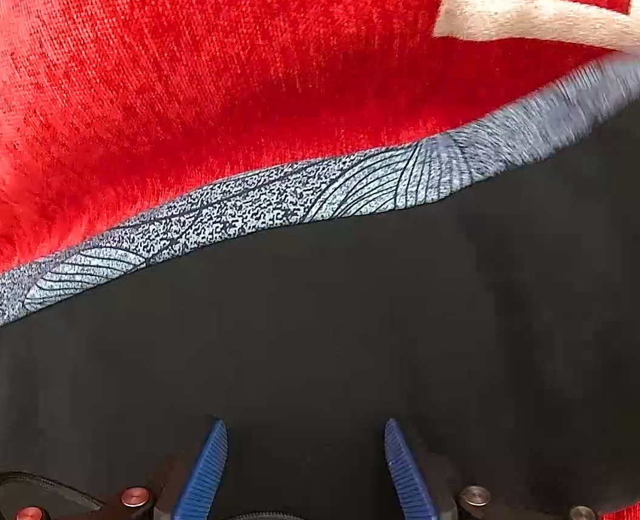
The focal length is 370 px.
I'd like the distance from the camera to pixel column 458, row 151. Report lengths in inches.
6.8 in

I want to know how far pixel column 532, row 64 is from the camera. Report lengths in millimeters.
157 mm

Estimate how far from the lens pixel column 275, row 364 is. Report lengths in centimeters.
14.6 cm

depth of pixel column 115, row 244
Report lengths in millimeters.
185 mm

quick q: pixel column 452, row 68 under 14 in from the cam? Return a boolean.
true

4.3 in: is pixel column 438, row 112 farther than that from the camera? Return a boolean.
true

